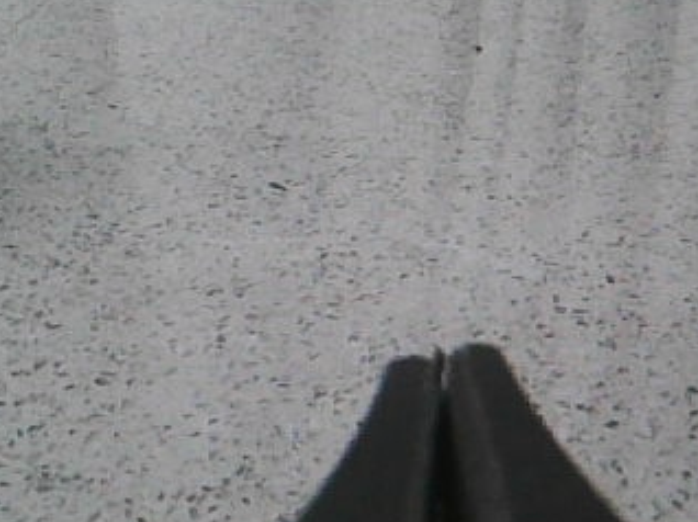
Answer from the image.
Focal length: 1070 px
| Euclidean distance the spot at <407, 227> to the spot at <508, 279> (inches) | 1.4 |
| Euclidean distance the spot at <260, 152> to the spot at <488, 71> (inches) | 3.8 |
| Euclidean distance the spot at <354, 16> to the spot at <150, 409> (inches) | 9.0 |
| distance camera to the spot at <354, 16> (inches) | 16.6 |
